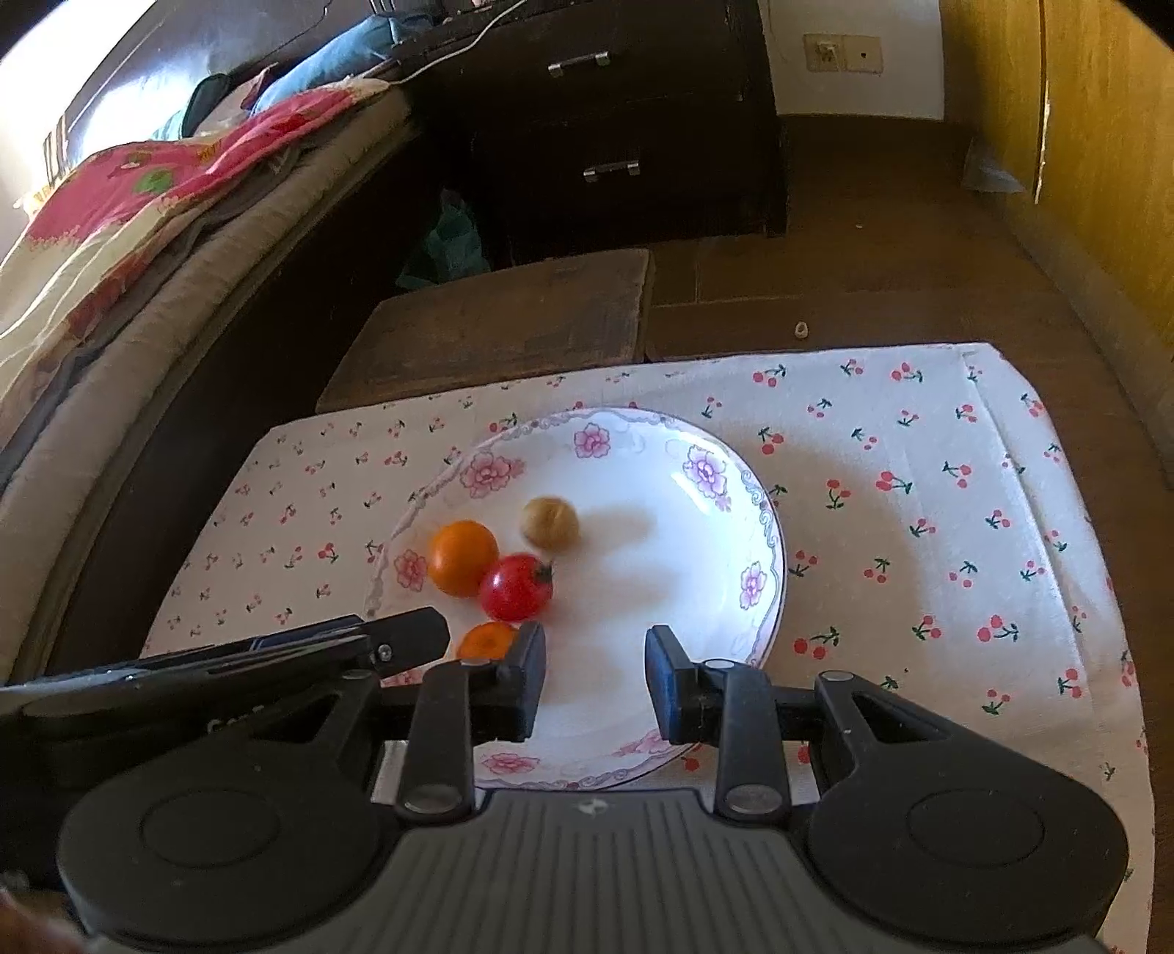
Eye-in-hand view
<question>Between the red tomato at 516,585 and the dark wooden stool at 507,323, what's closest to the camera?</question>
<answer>the red tomato</answer>
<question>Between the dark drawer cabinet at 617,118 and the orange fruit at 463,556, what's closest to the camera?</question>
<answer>the orange fruit</answer>
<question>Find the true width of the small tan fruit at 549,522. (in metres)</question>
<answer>0.029 metres</answer>
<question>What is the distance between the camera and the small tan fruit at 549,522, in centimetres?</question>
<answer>25.0 centimetres</answer>
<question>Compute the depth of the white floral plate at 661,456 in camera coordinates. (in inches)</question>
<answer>10.1 inches</answer>
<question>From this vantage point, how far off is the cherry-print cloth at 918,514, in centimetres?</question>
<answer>21.9 centimetres</answer>
